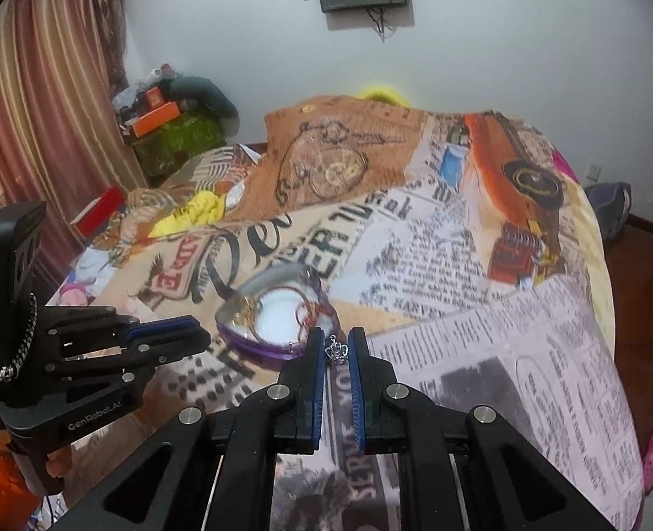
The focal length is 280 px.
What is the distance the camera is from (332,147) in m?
0.589

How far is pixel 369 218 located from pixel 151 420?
32.1cm

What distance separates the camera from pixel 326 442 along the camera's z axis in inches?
6.44

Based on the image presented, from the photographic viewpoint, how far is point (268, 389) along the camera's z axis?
0.079 meters

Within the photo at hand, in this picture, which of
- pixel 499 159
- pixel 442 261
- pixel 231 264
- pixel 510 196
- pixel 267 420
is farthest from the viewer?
pixel 499 159

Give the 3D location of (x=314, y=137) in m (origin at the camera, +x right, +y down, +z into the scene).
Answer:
(-0.028, -0.291, 0.595)

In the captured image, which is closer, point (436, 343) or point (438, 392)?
point (438, 392)

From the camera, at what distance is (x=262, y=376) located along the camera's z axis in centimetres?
20.9

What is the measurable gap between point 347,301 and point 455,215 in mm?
225

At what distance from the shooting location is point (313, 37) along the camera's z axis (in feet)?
3.545

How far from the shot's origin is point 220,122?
1615 mm

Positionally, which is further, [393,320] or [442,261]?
[442,261]

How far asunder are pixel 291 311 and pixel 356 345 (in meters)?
0.142

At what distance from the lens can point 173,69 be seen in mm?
1238

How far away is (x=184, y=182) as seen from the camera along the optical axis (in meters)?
1.029

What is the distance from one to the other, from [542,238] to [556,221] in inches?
2.73

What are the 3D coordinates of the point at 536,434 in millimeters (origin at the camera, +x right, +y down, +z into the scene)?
(146, 118, 129)

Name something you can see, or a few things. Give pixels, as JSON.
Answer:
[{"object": "crown pendant", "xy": [337, 352]}]
